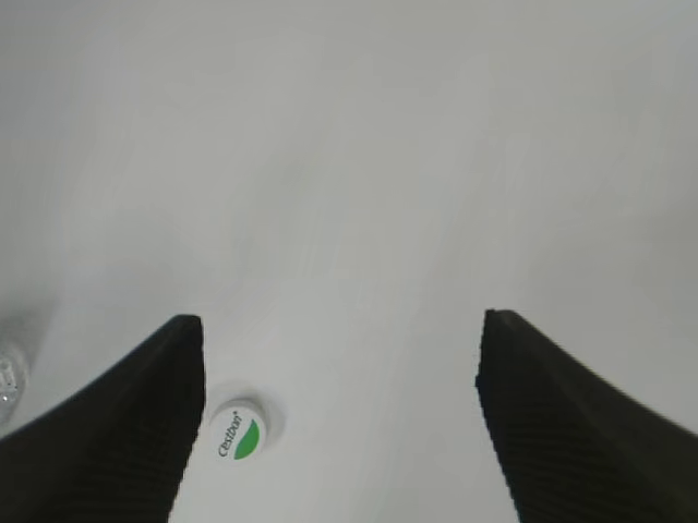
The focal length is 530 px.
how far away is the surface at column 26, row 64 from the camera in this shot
About 0.279 m.
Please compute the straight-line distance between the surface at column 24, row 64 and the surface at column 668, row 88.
I get 0.359 m.
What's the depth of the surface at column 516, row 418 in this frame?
It's roughly 0.102 m from the lens.
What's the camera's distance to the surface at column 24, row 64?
Looks like 0.278 m.
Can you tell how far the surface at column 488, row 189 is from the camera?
It's 0.306 m away.
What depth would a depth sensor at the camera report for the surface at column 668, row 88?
0.320 m from the camera.
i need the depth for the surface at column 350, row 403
0.294 m from the camera.
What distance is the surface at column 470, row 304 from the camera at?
Estimated at 0.303 m.
